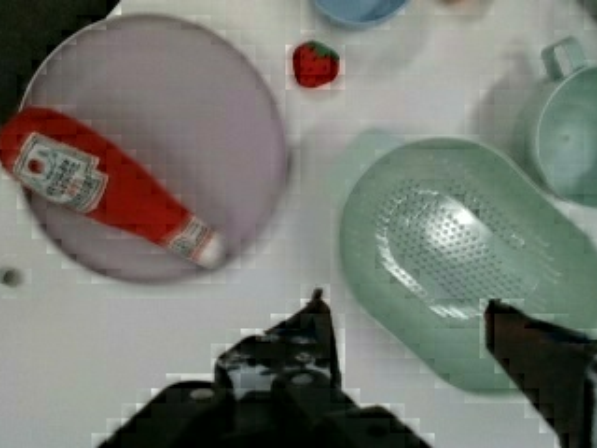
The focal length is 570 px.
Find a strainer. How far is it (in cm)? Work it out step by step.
Location: (456, 238)
Edge pixels: (396, 333), (537, 192)
Size in pixels = √((537 - 396)² + (333 - 192)²) = 199 px
Real size ≈ 18.1 cm
Depth = focal length · real size / size in pixels = 570 · 18.1 / 199 = 51.8 cm
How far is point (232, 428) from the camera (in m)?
0.103
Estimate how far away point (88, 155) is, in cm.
51.3
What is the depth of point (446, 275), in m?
0.546
